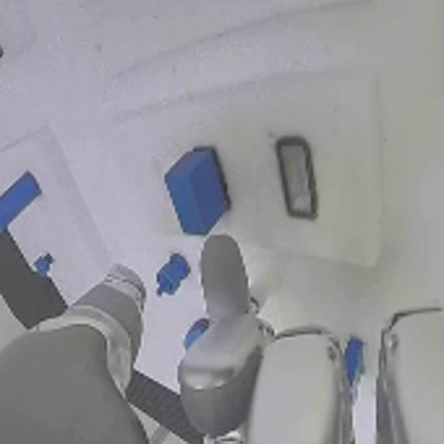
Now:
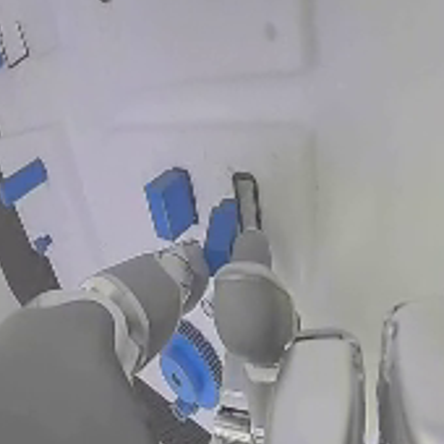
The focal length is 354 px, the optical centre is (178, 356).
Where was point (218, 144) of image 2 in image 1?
[252, 109]
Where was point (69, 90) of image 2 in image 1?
[54, 85]
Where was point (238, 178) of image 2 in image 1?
[283, 145]
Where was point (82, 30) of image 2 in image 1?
[62, 9]
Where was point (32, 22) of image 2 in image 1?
[2, 16]
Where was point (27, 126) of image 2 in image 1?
[10, 139]
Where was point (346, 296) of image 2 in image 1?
[421, 267]
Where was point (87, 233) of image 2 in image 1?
[92, 244]
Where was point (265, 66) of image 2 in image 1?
out of view
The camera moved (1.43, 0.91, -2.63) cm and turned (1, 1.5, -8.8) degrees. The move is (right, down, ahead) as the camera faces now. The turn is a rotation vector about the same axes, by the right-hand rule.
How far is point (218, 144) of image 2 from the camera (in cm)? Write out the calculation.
Same point in image 1: (252, 109)
Lens distortion: too large to triangulate
Estimated depth ≈ 12.5 cm
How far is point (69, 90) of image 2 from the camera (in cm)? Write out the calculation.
Same point in image 1: (54, 85)
Lens distortion: too large to triangulate
Estimated depth ≈ 18.4 cm
